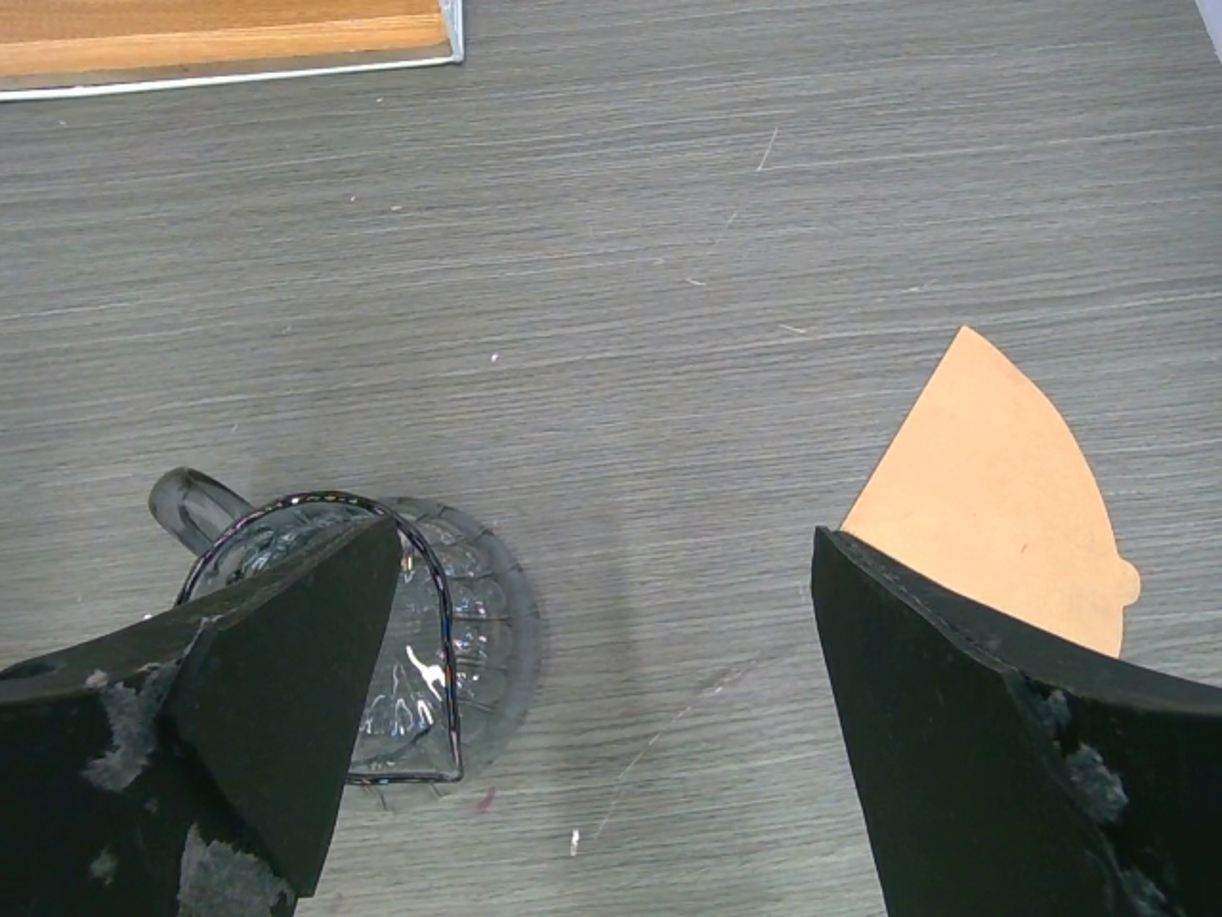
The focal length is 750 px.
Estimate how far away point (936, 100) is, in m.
0.366
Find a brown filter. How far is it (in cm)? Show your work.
Location: (1003, 497)
Endpoints: (902, 426), (1131, 564)
Span in pixels = √((1131 - 902)² + (564 - 426)²) = 267 px
True span ≈ 10.4 cm
Distance = focal length · true span / span in pixels = 750 · 10.4 / 267 = 29.2 cm
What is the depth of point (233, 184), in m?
0.350
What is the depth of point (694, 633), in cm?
28.9
